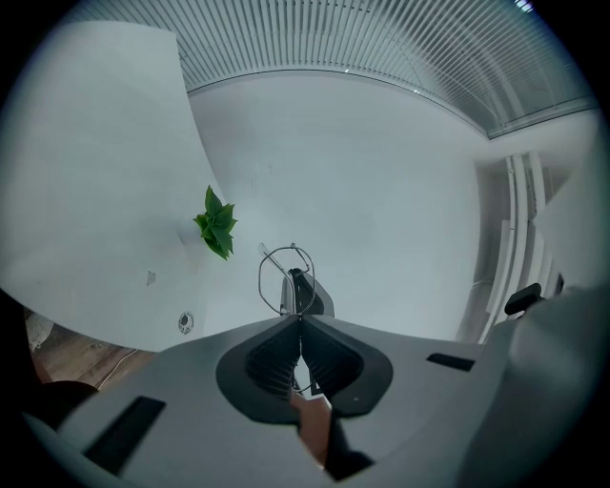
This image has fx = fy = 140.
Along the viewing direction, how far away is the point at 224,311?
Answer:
About 20.7 inches
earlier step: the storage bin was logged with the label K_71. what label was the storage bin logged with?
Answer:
it was K_71
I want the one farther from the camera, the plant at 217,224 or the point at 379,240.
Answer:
The point at 379,240
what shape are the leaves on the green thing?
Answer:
the leaves are pointed, tapering to sharp tips.
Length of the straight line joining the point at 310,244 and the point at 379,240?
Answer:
About 13.4 inches
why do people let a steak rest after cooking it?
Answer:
resting helps the meat hold on to its juices when you cut it.
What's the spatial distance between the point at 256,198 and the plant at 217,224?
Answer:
About 13.8 inches
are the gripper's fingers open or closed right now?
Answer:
the gripper looks closed, with its two fingers together.
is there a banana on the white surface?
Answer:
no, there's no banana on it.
